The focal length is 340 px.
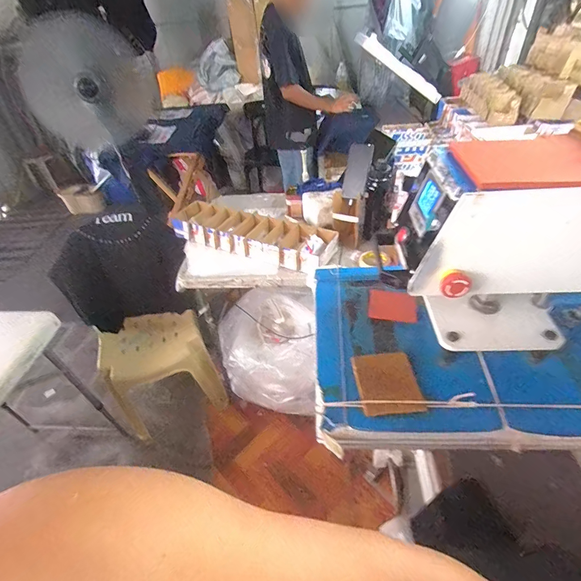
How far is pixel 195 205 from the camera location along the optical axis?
141.3 centimetres

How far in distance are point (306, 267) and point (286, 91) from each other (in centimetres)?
120.9

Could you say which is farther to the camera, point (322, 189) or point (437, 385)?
point (322, 189)

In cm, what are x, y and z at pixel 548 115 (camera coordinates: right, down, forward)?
(80.0, -54.3, 105.6)

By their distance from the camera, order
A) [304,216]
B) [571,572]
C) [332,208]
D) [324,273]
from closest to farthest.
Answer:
[571,572]
[324,273]
[332,208]
[304,216]

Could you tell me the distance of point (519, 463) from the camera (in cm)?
60.0

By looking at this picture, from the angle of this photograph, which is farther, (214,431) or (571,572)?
(214,431)

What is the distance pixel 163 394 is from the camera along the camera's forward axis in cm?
181.0

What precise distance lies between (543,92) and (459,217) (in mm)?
1002

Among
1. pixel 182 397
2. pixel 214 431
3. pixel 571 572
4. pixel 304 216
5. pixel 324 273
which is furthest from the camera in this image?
pixel 182 397

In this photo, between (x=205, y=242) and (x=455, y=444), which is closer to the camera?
(x=455, y=444)

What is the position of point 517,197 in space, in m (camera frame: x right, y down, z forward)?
(0.261, -0.107, 0.391)

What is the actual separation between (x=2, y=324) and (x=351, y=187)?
1213mm

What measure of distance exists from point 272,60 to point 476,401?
1887mm

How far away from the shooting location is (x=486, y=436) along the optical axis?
525mm

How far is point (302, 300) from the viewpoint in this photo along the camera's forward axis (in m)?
1.509

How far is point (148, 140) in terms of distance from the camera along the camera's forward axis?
2403mm

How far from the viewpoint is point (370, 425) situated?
53.5cm

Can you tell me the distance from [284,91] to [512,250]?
5.740 feet

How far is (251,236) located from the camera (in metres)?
1.202

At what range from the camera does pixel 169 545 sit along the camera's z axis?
16.6 cm

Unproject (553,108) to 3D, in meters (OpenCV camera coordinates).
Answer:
(0.803, -0.557, 1.041)

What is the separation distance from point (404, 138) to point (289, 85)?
78.1 centimetres
